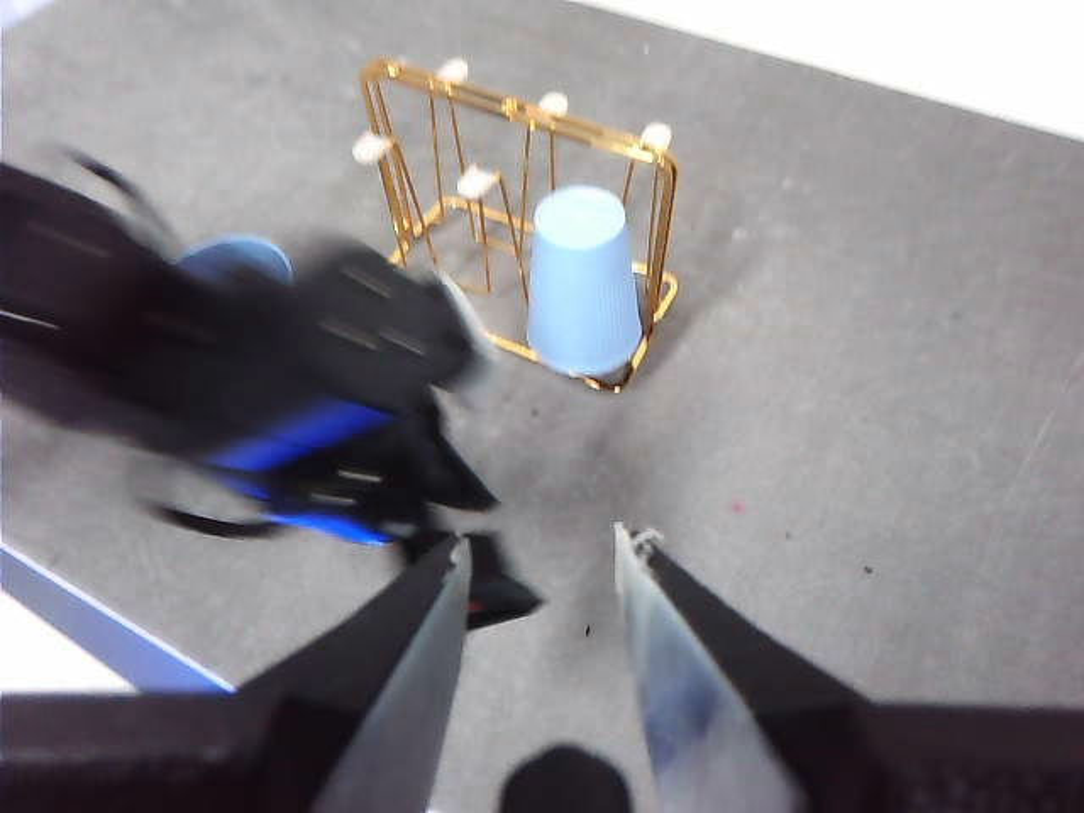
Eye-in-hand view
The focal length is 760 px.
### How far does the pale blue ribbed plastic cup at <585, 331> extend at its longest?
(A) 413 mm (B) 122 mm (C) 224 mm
B

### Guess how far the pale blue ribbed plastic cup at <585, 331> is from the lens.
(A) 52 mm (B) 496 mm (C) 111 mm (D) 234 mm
B

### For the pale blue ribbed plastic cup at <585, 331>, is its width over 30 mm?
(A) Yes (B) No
A

